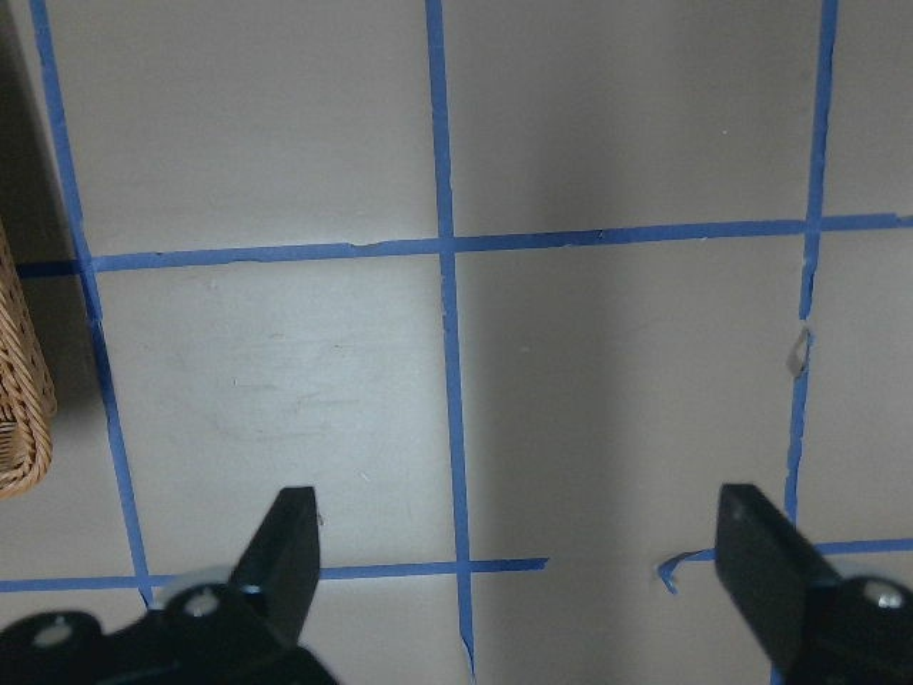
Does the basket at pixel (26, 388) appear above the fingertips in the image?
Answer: Yes.
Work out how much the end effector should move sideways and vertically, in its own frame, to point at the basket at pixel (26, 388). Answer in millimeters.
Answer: Move the gripper 280 mm left and 39 mm down.
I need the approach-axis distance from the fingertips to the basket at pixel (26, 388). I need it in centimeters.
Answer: Still 22.8 cm.
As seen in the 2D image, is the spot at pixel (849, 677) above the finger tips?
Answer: No.
